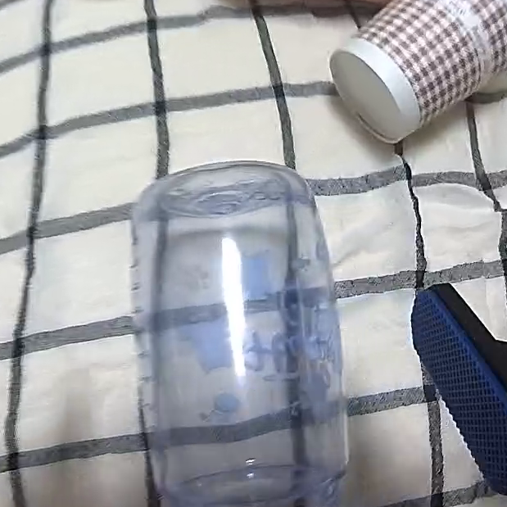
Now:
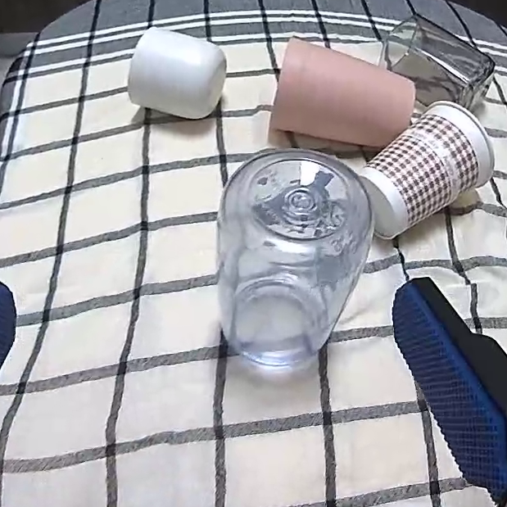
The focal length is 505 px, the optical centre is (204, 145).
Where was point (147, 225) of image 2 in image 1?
[45, 131]
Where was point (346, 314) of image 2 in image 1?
[327, 262]
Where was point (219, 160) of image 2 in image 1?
[147, 27]
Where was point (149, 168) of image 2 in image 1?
[51, 46]
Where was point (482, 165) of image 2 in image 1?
out of view
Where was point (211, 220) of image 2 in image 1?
[134, 118]
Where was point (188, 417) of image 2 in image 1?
[108, 417]
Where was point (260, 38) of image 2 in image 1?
out of view
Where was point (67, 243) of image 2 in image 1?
out of view
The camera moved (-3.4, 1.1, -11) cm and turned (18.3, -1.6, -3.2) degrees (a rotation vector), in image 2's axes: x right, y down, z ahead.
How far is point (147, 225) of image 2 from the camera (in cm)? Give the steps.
Same point in image 1: (45, 131)
Lens distortion: too large to triangulate
Depth ~ 34.6 cm
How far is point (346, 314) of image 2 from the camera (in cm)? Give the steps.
Same point in image 1: (327, 262)
Lens distortion: too large to triangulate
Depth ~ 29.4 cm
